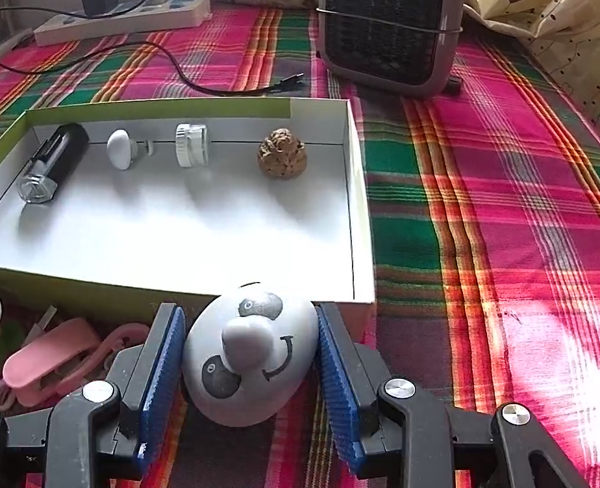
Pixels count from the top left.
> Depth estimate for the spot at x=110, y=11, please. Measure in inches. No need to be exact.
I'd estimate 17in.
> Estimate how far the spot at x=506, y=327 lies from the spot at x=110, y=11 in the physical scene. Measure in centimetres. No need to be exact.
Looks like 56cm.
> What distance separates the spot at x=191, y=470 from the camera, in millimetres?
Estimated at 133mm.
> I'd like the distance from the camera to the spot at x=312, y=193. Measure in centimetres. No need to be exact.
Maybe 23cm.
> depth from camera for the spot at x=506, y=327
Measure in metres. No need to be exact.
Around 0.18m.
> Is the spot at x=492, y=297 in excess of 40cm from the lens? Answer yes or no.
no
